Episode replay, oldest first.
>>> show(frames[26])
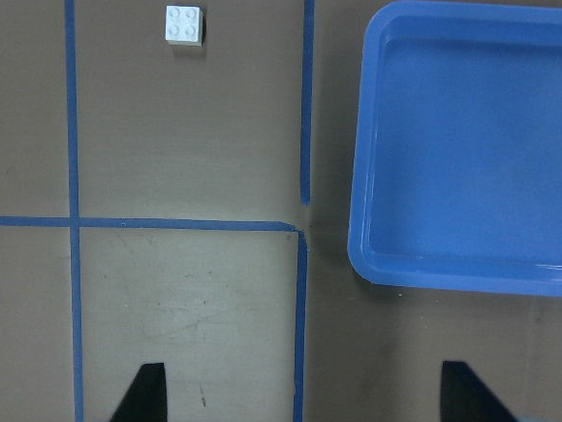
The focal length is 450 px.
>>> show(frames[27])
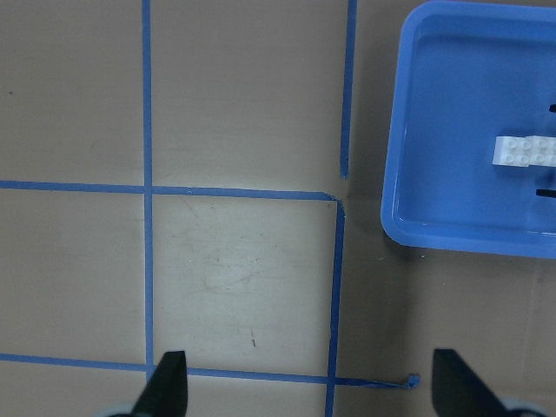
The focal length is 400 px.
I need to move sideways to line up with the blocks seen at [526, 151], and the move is ten inches to the right.
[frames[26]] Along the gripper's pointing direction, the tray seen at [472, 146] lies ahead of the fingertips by twelve inches.
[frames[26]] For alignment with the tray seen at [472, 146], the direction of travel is right.
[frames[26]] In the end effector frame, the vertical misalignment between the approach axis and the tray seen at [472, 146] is three inches up.
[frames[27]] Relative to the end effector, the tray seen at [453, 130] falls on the right.
